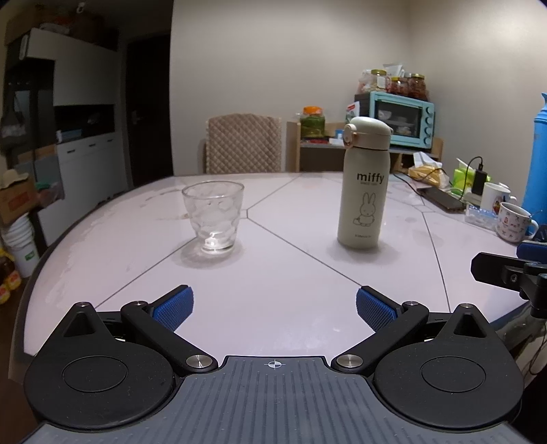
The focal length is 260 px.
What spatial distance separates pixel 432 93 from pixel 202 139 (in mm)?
1486

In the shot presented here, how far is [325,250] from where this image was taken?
371mm

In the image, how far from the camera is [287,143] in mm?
1524

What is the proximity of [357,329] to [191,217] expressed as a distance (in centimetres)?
24.7

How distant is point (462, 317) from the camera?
7.5 centimetres

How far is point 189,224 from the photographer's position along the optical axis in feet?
1.49

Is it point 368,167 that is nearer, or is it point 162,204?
point 368,167

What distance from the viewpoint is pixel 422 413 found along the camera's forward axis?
0.04 metres

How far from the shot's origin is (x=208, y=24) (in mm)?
1200

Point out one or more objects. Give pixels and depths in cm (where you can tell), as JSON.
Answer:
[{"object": "empty clear glass", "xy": [214, 217]}, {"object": "white table", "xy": [294, 273], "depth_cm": 31.9}, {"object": "blue flask", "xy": [537, 164]}, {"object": "chair", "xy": [243, 143], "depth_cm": 139.5}, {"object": "teal oven", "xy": [400, 120], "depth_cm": 129.1}]

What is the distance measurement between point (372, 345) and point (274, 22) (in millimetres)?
1738

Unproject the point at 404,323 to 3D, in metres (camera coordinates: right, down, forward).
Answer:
(0.047, 0.036, 0.080)

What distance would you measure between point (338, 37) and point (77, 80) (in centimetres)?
238.4

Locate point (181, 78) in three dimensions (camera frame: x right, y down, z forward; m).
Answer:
(-0.587, -0.915, 1.338)

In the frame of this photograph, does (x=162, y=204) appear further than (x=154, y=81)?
No

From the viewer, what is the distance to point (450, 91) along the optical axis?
41.40 inches

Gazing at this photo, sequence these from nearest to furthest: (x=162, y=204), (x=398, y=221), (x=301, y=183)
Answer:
(x=398, y=221)
(x=162, y=204)
(x=301, y=183)

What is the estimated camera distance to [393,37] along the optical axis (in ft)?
4.18
